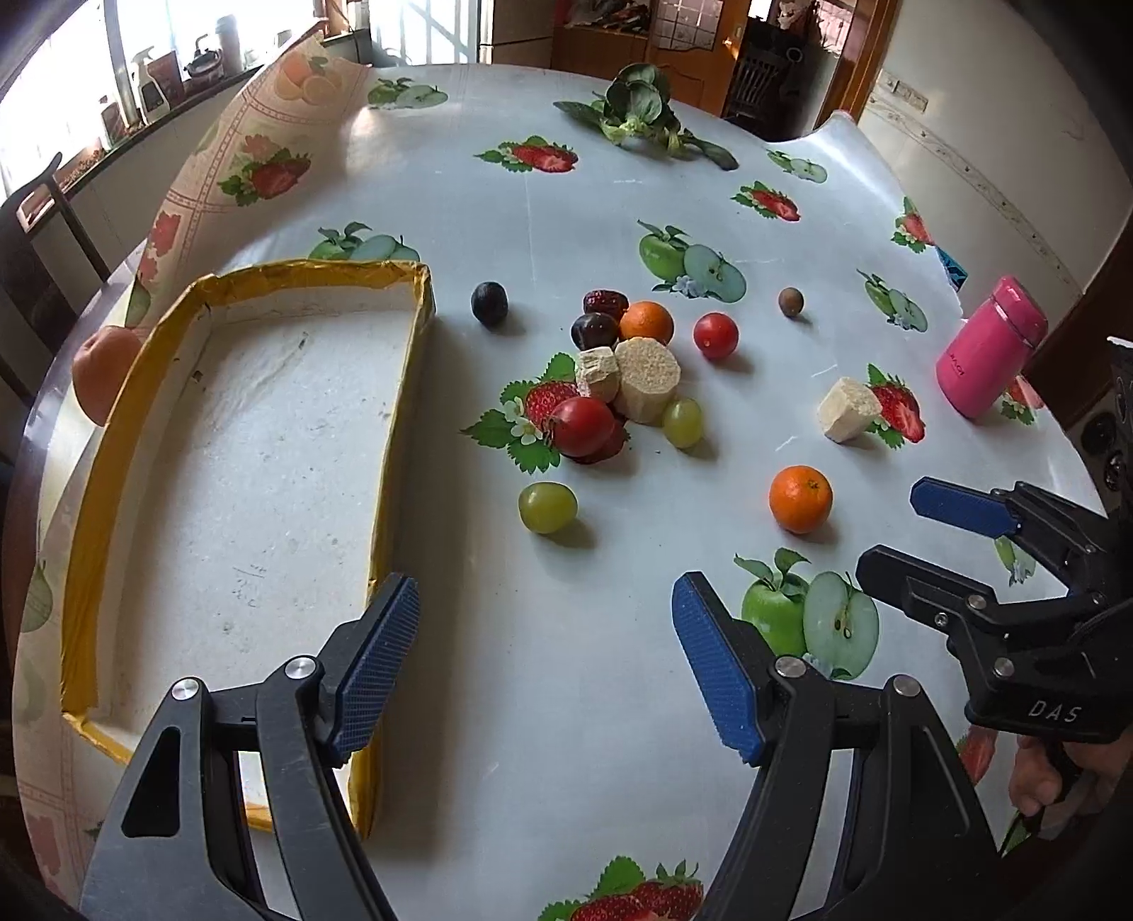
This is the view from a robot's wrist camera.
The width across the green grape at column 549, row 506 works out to 0.026 metres.
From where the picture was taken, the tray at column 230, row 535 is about 0.185 metres away.
